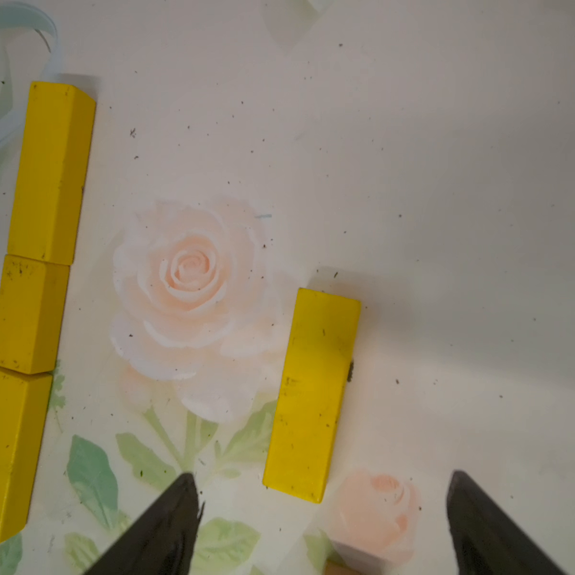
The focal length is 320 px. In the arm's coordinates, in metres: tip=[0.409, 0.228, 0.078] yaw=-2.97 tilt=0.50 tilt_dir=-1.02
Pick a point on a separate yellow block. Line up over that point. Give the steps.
Separate yellow block: at (314, 392)
Spot straight below the gripper: (350, 406)
Error right in the picture ≈ -0.017 m
Error up in the picture ≈ 0.009 m
Picture right, in the arm's axes = (cos(yaw), sin(yaw)) = (cos(-2.97), sin(-2.97)) = (-0.985, -0.171)
Picture up, in the arm's axes = (-sin(yaw), cos(yaw)) = (0.171, -0.985)
Move = error right * picture right + error up * picture up = -0.017 * (-0.985, -0.171) + 0.009 * (0.171, -0.985) = (0.018, -0.006) m
New position = tip + move = (0.409, 0.228) + (0.018, -0.006) = (0.427, 0.222) m
Distance to move = sqrt(0.018^2 + (-0.006)^2) = 0.019 m
Lined up before the move (within 0.02 m)? 0.019 < 0.02, so yes
